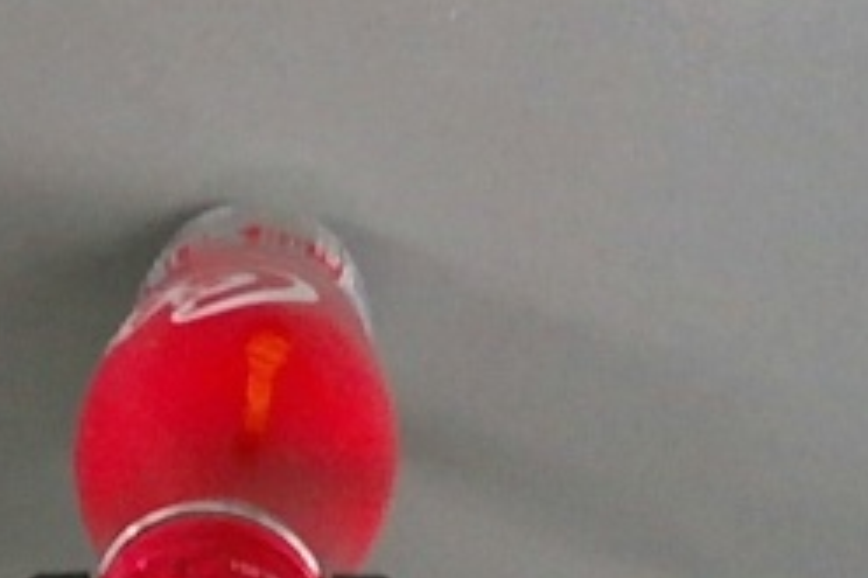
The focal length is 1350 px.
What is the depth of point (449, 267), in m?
0.330
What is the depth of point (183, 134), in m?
0.324
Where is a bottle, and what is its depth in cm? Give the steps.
Pixel: (239, 436)
Edge pixels: (82, 506), (386, 506)
Size in pixels = 386 − 82 = 304 px
Real size ≈ 4.3 cm
Distance from the camera = focal length × real size / size in pixels = 1350 × 4.3 / 304 = 19.1 cm
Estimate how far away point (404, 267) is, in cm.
33.0
